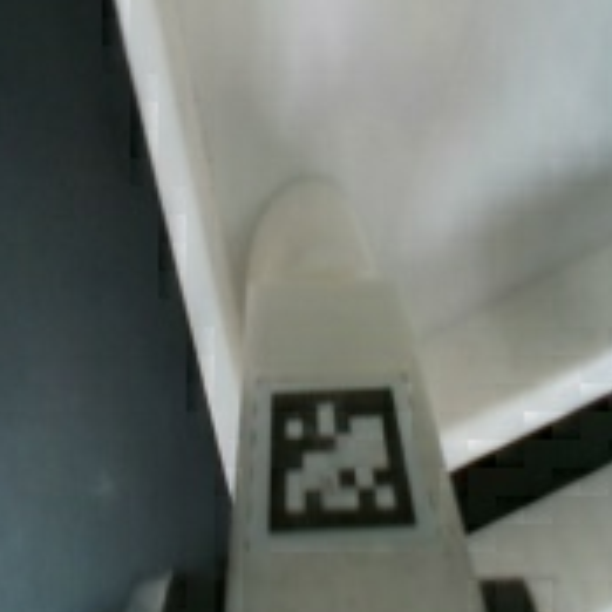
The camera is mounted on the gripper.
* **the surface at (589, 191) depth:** 15 cm
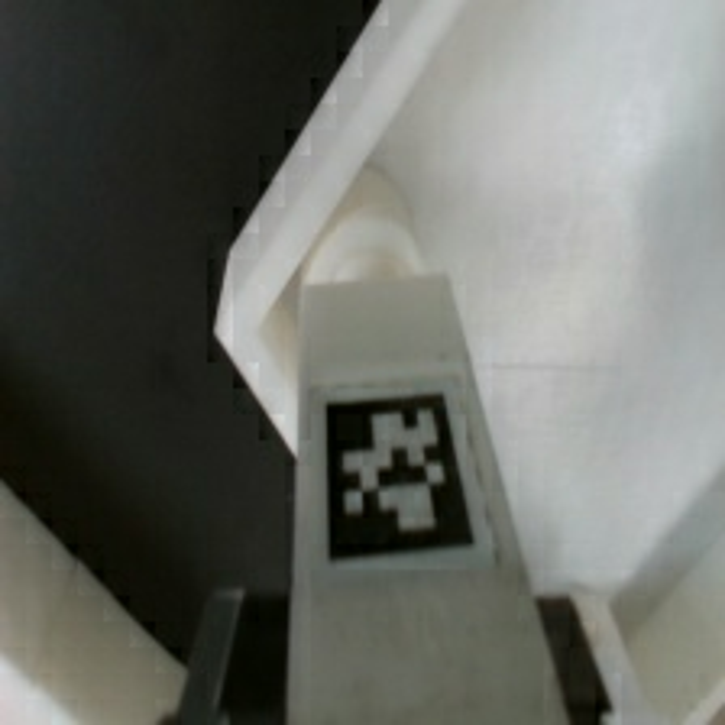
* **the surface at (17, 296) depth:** 13 cm
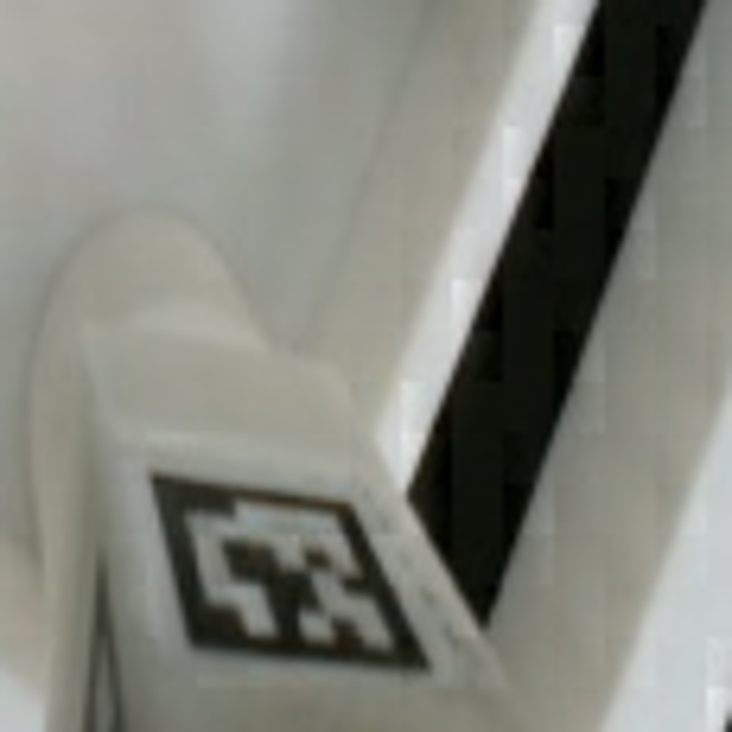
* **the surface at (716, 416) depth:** 15 cm
